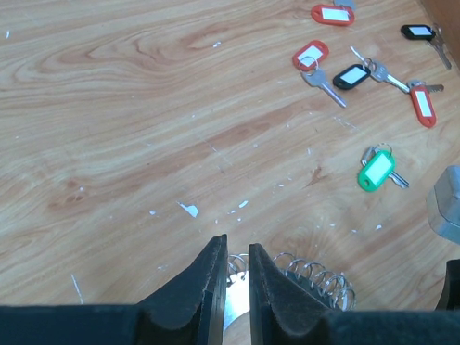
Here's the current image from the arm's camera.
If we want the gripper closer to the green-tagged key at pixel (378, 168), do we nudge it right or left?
right

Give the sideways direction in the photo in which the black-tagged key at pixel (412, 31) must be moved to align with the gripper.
left

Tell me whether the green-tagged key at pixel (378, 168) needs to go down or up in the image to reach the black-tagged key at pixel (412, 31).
up

